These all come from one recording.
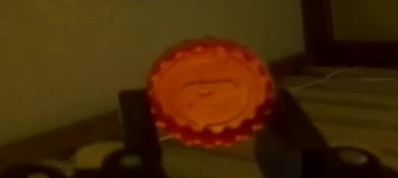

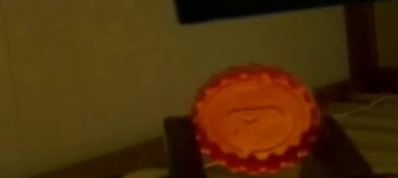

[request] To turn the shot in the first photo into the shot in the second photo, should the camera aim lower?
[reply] no
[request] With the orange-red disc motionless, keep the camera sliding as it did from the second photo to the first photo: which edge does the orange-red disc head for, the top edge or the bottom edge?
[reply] the top edge
